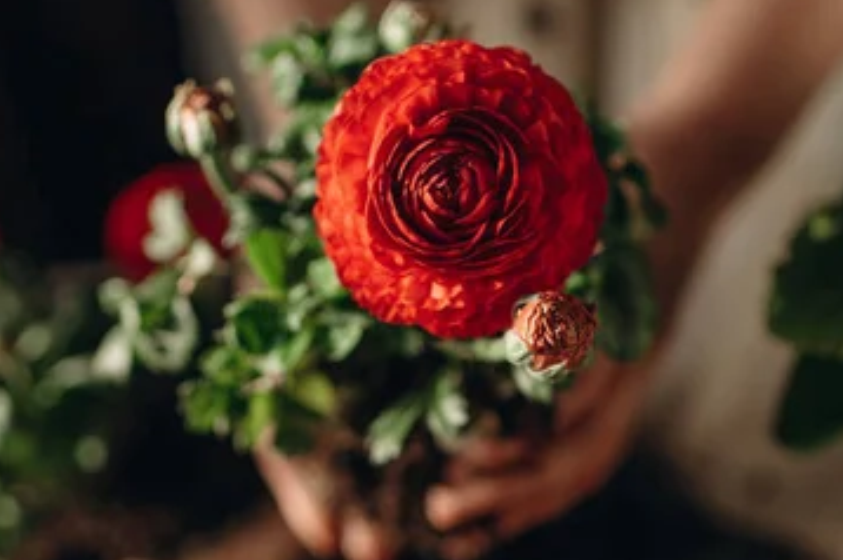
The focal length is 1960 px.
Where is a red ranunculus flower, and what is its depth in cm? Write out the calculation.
Location: (457, 187)
Edge pixels: (389, 321), (523, 55)
Size in pixels = sqrt((523 - 389)**2 + (321 - 55)**2) = 298 px
Actual size ~ 7.3 cm
Distance = focal length * actual size / size in pixels = 1960 * 7.3 / 298 = 48.0 cm
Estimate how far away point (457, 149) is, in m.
0.47
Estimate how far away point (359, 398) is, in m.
0.62
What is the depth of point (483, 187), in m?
0.47
